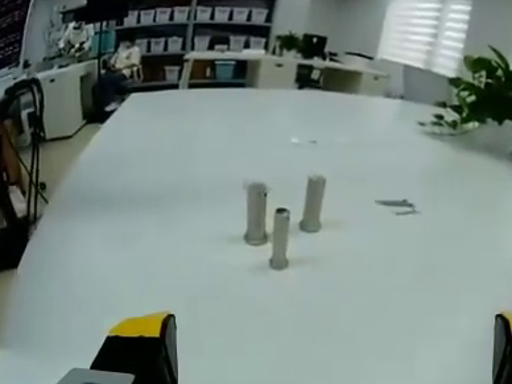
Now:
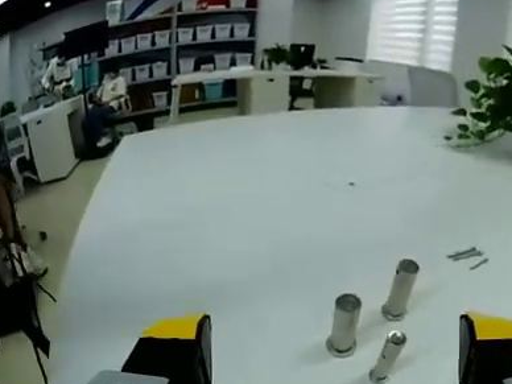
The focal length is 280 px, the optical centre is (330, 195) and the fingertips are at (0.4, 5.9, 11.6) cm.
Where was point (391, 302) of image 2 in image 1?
[307, 216]
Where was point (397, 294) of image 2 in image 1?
[311, 206]
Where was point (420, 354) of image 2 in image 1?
[316, 259]
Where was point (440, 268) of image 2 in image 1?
[366, 208]
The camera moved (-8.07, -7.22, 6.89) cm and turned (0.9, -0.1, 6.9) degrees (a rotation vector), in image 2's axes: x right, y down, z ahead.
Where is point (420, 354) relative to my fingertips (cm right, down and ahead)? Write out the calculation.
Same point in image 1: (316, 259)
Lens distortion: too large to triangulate
Estimated depth ≈ 21.7 cm
Right of the camera ≈ 8.2 cm
Down from the camera ≈ 14.5 cm
Offset = (right, down, depth) − fingertips = (8.2, 14.5, 21.7) − (0.4, 5.9, 11.6) = (7.8, 8.6, 10.1) cm
If I closed now, would that point be between the fingertips? no
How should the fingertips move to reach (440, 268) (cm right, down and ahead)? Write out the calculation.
Same point in image 1: (366, 208)
Lens distortion: too large to triangulate
Estimated depth ≈ 32.1 cm
Right of the camera ≈ 13.6 cm
Down from the camera ≈ 9.1 cm
Offset = (right, down, depth) − fingertips = (13.6, 9.1, 32.1) − (0.4, 5.9, 11.6) = (13.2, 3.2, 20.5) cm
If I closed now, would that point be between the fingertips? no
